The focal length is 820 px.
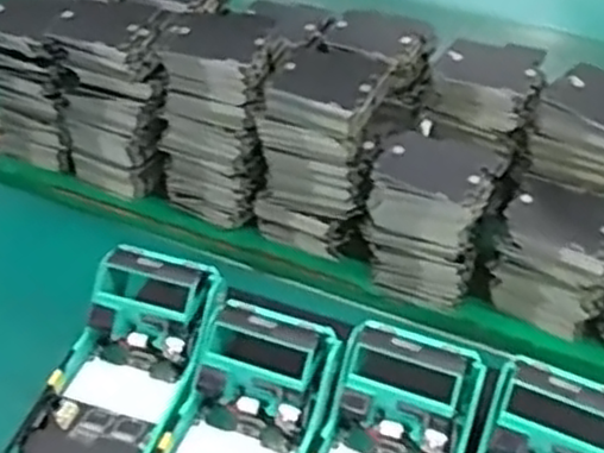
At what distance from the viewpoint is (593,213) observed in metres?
0.523

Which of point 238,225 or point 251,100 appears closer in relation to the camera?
point 251,100

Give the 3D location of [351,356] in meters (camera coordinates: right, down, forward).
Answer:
(0.028, 0.072, 0.471)

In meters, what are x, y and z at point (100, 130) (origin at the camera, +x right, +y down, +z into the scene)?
(-0.149, -0.072, 0.605)

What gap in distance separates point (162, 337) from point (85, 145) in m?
0.203

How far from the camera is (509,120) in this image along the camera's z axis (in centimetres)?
56.8

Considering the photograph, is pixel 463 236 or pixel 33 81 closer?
pixel 463 236

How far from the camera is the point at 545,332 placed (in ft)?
1.817

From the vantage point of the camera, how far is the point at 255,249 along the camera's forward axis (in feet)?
2.035

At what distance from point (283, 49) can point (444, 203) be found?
0.153 meters

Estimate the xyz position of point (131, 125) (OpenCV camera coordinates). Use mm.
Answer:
(-122, -74, 587)

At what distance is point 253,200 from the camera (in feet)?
1.994

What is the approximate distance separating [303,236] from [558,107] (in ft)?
0.665

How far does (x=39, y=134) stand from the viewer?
64.2 cm

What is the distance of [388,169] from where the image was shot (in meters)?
0.518

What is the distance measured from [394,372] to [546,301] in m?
0.122

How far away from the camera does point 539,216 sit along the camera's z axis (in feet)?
1.696

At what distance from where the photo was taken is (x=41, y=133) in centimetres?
64.1

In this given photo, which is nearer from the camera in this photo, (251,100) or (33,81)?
(251,100)

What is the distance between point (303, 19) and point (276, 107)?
13.0cm

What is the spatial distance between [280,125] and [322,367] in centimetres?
15.5
